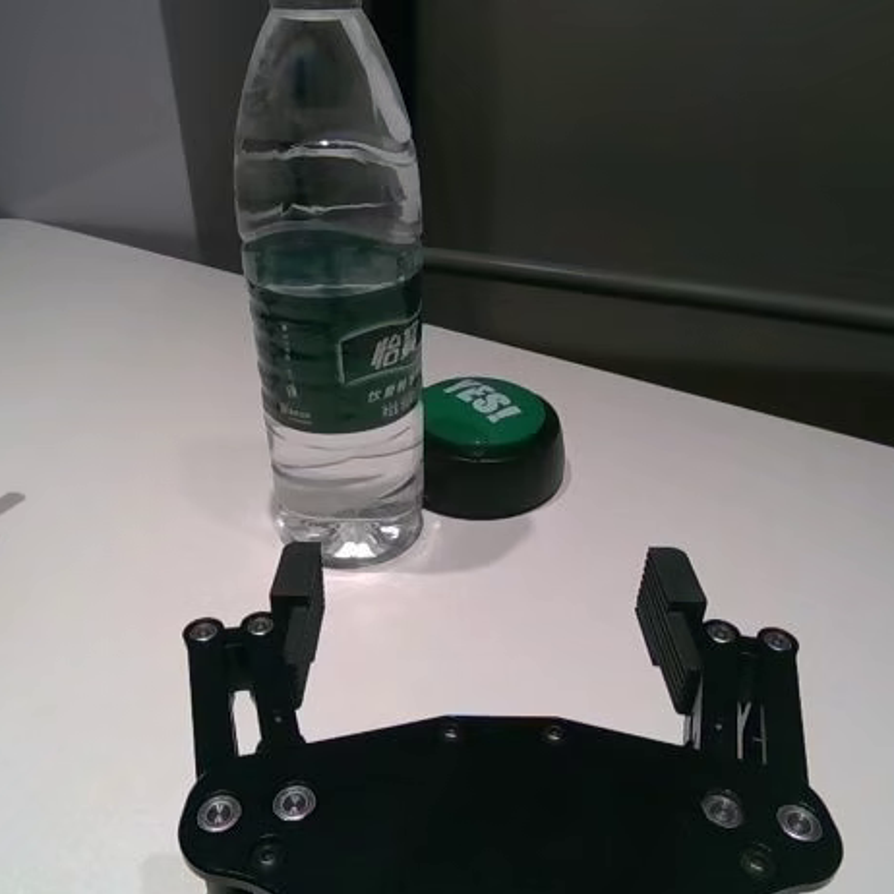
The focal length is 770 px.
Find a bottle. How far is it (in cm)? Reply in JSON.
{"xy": [326, 165], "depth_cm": 23.4}
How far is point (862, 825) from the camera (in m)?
0.23
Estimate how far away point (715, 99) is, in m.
0.78
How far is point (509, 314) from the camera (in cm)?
102.1
